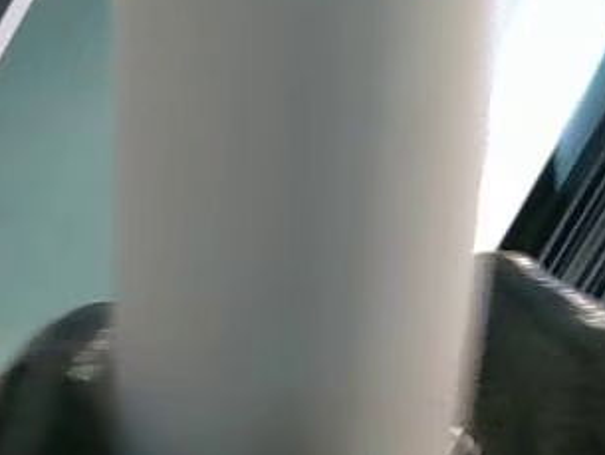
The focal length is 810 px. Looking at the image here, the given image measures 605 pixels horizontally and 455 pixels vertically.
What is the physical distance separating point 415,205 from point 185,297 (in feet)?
0.062

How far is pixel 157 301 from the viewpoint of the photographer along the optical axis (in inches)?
2.47

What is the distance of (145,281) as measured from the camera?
0.063 metres

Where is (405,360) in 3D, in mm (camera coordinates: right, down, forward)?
(8, 10, 64)

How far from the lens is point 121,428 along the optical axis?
0.068m

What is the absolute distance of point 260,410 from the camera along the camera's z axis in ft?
0.208

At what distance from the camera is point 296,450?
64mm

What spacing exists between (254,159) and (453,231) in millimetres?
17

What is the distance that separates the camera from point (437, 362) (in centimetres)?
6.6

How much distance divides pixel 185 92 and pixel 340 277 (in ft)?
0.060

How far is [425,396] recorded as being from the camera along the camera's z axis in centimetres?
6.6

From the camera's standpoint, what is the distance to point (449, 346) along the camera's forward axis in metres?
0.067

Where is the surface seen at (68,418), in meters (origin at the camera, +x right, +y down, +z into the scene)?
(-0.020, 0.016, 0.067)

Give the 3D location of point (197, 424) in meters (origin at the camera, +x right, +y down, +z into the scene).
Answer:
(-0.009, 0.016, 0.065)

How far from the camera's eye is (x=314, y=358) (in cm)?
6.2
